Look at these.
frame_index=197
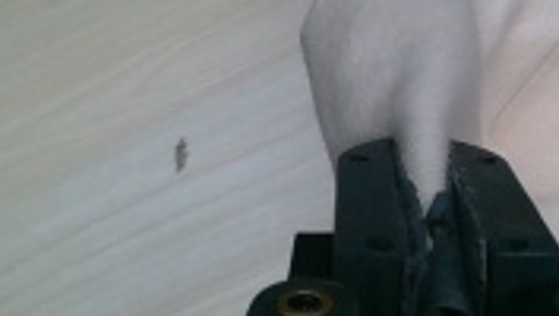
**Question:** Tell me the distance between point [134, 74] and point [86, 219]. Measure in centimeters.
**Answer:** 7.3

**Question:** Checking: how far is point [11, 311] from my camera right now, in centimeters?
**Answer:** 31.6

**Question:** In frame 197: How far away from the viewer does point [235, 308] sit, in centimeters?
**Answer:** 30.0

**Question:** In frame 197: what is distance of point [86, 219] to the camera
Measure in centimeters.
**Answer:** 32.3

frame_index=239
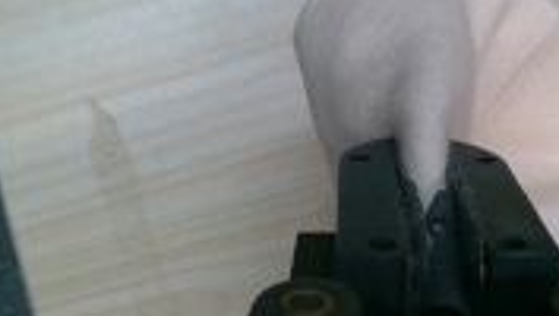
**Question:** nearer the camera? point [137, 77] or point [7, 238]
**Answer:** point [137, 77]

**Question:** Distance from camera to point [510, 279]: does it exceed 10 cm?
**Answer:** No

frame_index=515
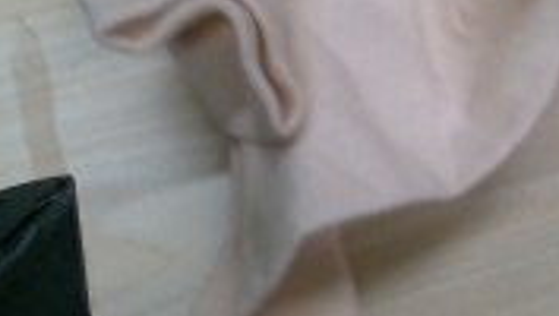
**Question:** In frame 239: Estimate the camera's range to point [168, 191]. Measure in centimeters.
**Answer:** 18.8

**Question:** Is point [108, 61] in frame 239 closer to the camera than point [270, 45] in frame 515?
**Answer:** No

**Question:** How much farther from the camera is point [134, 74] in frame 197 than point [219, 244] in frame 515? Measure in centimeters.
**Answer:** 15.1

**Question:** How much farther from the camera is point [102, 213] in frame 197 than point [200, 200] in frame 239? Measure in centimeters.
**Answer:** 13.6

